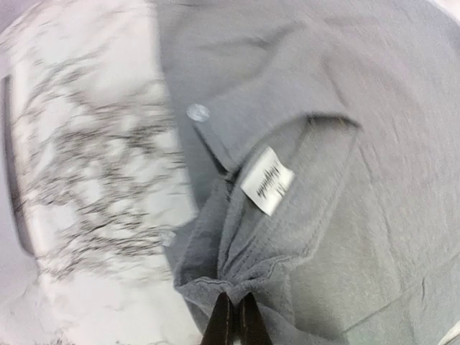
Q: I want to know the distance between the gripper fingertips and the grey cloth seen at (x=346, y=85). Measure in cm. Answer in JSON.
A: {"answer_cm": 19}
